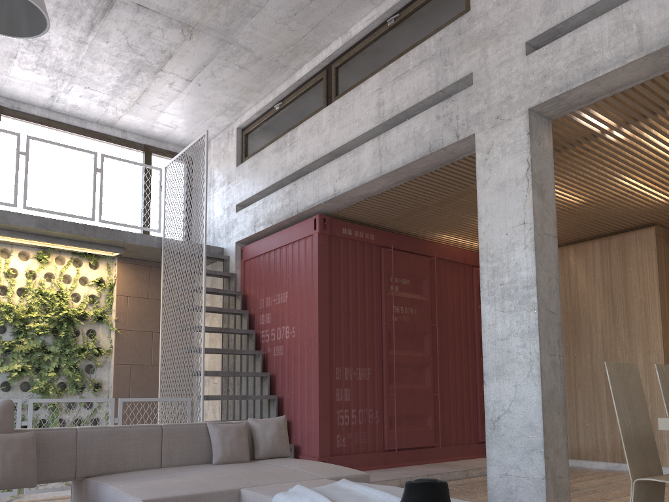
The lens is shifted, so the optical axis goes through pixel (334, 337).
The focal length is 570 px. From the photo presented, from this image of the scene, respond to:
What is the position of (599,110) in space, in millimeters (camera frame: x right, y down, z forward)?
(2117, -1810, 4578)

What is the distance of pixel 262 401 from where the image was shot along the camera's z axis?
747cm

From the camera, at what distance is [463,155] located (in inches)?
213

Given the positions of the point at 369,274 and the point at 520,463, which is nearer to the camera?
the point at 520,463

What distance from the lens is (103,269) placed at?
8464 mm

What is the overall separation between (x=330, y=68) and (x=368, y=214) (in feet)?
5.82

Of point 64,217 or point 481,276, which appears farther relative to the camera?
point 64,217

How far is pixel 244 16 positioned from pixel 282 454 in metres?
4.71

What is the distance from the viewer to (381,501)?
277 cm

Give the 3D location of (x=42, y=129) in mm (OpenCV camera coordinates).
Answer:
(-4154, -2948, 8140)

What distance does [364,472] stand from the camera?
13.7ft

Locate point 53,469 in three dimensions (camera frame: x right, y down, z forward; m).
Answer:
(-1.93, 0.91, 3.93)

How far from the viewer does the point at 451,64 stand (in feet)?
17.1

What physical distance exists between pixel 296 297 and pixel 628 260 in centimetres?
449

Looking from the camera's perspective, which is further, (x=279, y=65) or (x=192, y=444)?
(x=279, y=65)

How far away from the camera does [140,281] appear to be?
8.60 m

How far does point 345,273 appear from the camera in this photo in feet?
23.4

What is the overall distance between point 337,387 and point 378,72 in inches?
139

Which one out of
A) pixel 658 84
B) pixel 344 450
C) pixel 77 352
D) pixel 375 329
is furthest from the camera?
pixel 77 352

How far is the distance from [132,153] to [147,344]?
3.01 meters

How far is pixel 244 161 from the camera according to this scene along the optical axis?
842cm

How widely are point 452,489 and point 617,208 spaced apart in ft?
13.0

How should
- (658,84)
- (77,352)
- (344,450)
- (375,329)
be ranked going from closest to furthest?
(658,84), (344,450), (375,329), (77,352)
